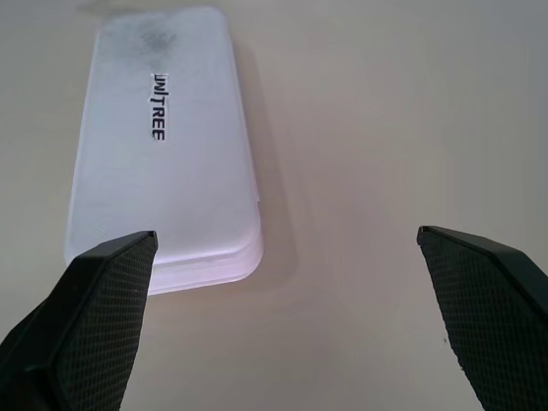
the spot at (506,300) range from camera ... 2.7 in
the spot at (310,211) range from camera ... 7.2 in
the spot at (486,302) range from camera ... 2.9 in
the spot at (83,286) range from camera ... 2.5 in
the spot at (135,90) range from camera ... 7.1 in
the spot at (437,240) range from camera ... 3.7 in
